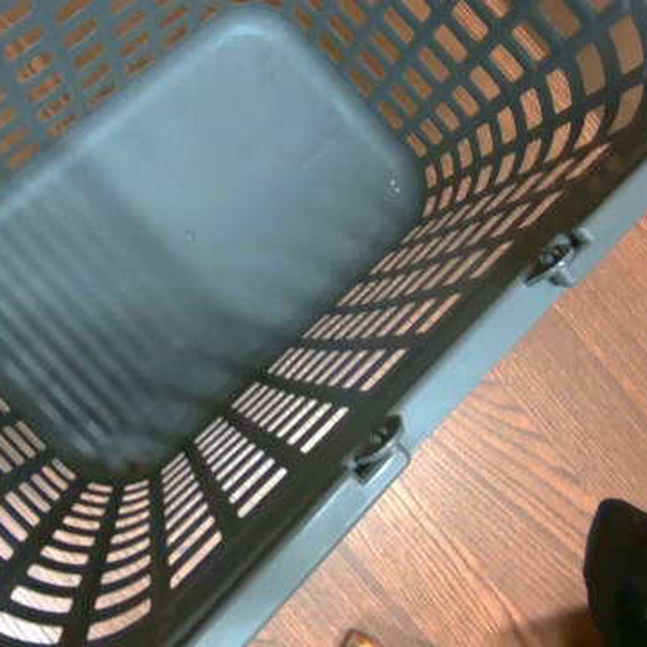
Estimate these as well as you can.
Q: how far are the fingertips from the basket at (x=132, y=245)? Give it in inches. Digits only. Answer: 15.0
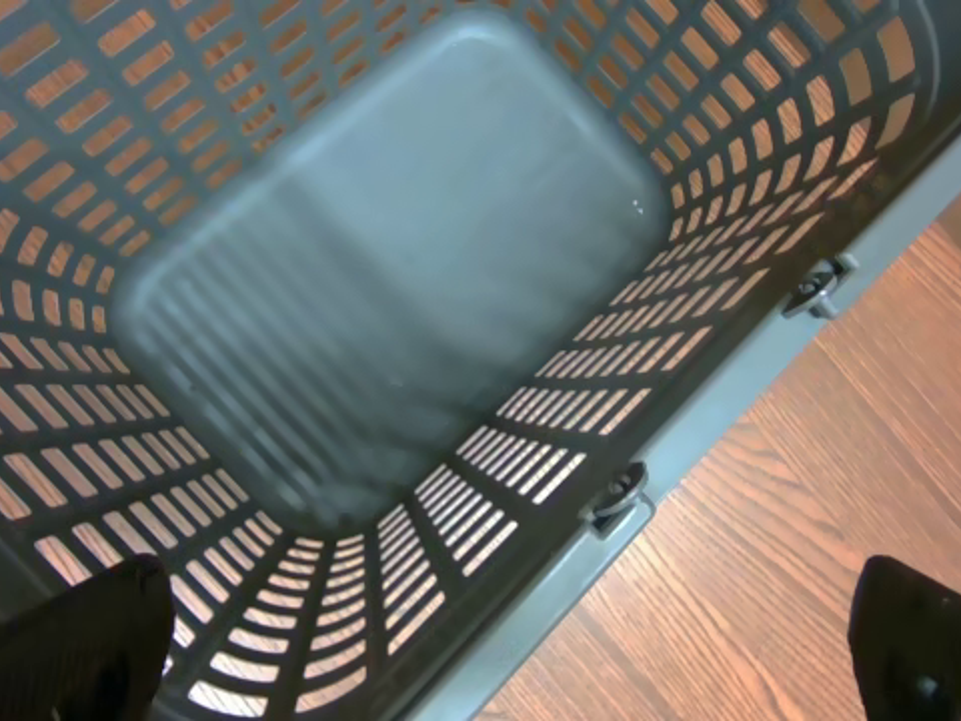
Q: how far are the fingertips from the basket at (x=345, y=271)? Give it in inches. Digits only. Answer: 15.0
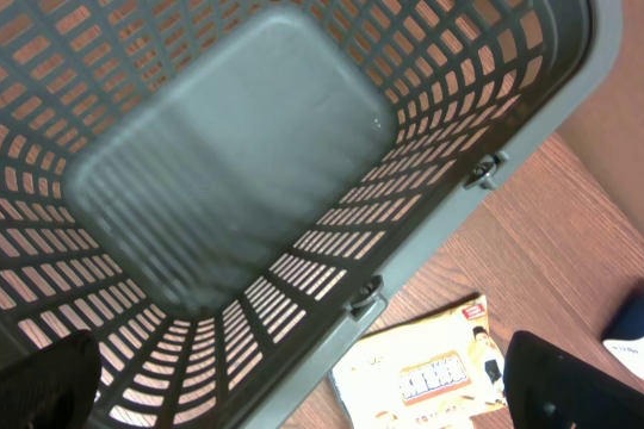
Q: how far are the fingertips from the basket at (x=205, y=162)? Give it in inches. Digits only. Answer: 15.0
